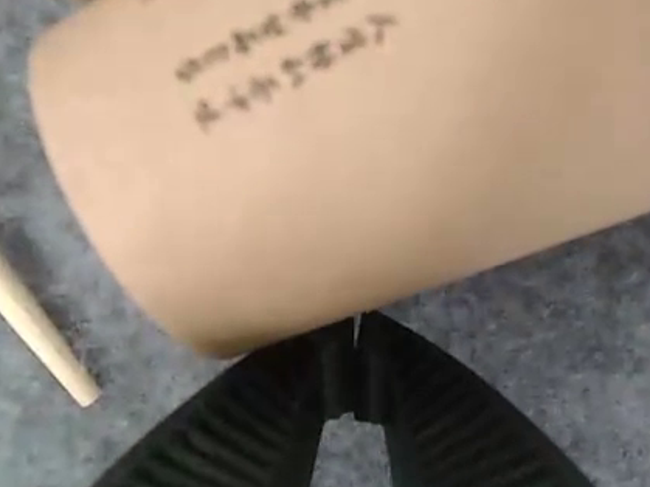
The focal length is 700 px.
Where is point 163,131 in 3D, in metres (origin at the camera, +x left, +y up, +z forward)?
(0.020, 0.014, 0.088)

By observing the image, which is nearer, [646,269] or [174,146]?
[174,146]

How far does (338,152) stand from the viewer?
82 millimetres

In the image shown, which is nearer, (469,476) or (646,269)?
(469,476)

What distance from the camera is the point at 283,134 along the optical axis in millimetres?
83

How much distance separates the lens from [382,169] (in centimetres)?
8.2

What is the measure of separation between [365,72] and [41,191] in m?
0.08

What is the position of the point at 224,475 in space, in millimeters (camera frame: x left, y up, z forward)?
(12, -29, 91)

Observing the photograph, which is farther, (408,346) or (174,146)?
(408,346)

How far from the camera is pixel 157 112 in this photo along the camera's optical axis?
0.286 feet

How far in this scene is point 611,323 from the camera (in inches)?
5.44

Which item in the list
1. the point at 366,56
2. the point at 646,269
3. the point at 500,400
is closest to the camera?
the point at 366,56

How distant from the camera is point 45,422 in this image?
0.14 m

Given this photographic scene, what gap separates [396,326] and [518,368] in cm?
3.3

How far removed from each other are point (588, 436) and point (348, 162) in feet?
0.30

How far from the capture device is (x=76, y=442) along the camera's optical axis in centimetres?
13.9

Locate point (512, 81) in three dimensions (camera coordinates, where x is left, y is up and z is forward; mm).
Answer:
(-20, 18, 75)

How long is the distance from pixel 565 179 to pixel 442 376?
0.04 m

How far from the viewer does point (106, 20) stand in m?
0.09

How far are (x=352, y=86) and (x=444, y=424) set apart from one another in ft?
0.16

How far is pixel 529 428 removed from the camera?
3.77 inches

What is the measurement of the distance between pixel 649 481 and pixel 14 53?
148 mm

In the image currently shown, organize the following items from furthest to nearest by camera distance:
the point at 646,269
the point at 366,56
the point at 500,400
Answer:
1. the point at 646,269
2. the point at 500,400
3. the point at 366,56
